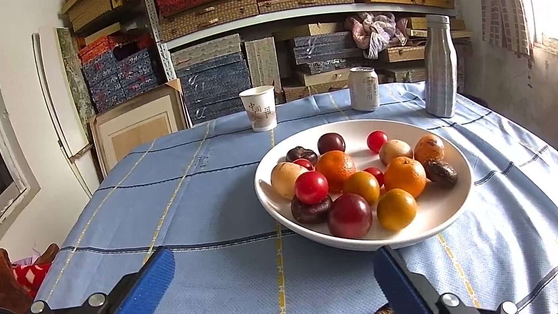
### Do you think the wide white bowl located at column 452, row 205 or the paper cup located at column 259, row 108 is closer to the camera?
The wide white bowl

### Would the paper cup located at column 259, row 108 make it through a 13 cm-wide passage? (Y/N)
Y

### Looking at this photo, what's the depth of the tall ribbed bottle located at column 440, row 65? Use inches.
14.0 in

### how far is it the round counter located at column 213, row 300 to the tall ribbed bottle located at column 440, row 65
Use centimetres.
52.8 cm

